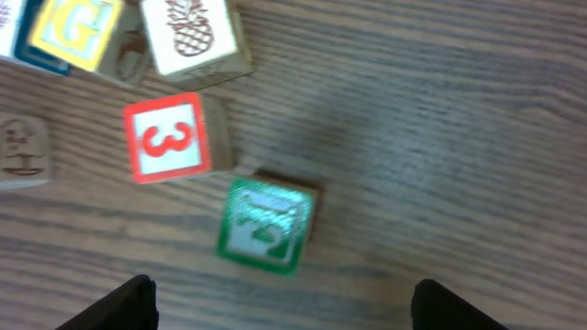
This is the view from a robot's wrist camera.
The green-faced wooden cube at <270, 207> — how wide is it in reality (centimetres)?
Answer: 3.0 centimetres.
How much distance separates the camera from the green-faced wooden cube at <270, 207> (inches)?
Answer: 4.7 inches.
